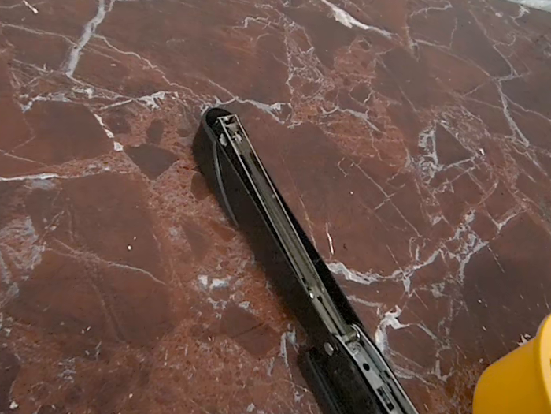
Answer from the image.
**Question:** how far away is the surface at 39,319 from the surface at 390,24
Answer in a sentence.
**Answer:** The distance of the surface at 390,24 from the surface at 39,319 is about 42.2 centimeters.

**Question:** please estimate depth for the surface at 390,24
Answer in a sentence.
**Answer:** In camera coordinates, the surface at 390,24 has a depth of 52.5 centimeters.

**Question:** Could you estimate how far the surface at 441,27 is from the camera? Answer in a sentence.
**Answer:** The range from the camera to the surface at 441,27 is 56.9 centimeters.

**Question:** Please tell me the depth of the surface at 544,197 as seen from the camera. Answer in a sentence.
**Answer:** The surface at 544,197 has a depth from the camera of 48.5 centimeters.

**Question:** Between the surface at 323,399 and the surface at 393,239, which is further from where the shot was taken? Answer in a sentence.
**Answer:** Checking the surface at 393,239 against the surface at 323,399, the farther from the camera turns out to be the surface at 393,239.

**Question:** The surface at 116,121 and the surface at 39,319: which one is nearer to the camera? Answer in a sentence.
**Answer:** Comparing the surface at 116,121 and the surface at 39,319, the smaller distance from the camera belongs to the surface at 39,319.

